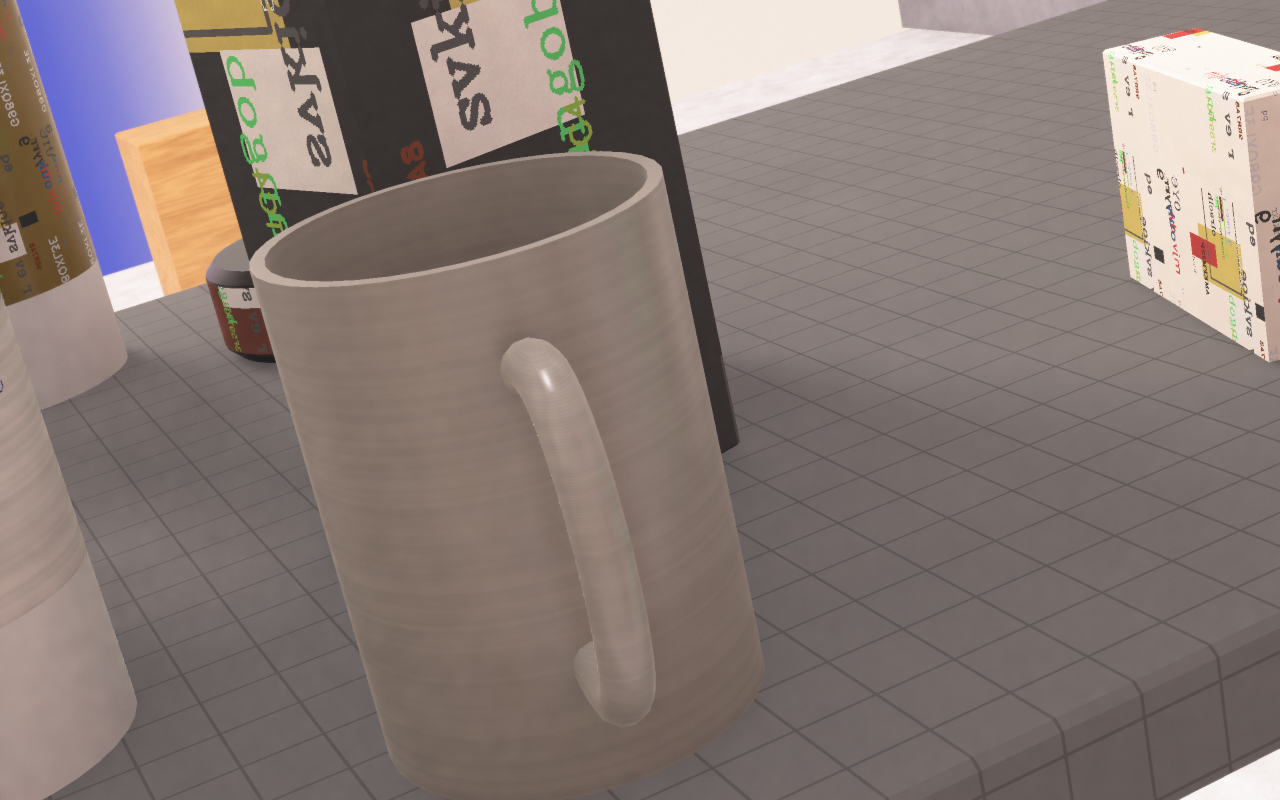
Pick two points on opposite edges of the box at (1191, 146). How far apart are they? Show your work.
Physical size ~ 8.3 cm
Edge pixels: (1191, 29), (1191, 314)
Apparent size = 314 - 29 = 285 px
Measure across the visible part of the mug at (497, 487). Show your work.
Physical size ~ 7.8 cm
Edge pixels: (323, 524), (718, 441)
Apparent size = sqrt((718 - 323)**2 + (524 - 441)**2) = 404 px
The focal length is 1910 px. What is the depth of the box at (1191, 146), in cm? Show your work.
Distance from the camera = focal length * physical size / apparent size = 1910 * 8.3 / 285 = 55.6 cm
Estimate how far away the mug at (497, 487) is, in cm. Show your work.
Distance from the camera = focal length * physical size / apparent size = 1910 * 7.8 / 404 = 36.9 cm
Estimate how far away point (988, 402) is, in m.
0.51
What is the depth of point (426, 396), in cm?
34.1
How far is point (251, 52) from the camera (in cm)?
44.7
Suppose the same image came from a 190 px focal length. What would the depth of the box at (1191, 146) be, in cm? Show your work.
Distance from the camera = focal length * physical size / apparent size = 190 * 8.3 / 285 = 5.5 cm
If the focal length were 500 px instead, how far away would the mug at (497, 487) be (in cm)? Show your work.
Distance from the camera = focal length * physical size / apparent size = 500 * 7.8 / 404 = 9.7 cm
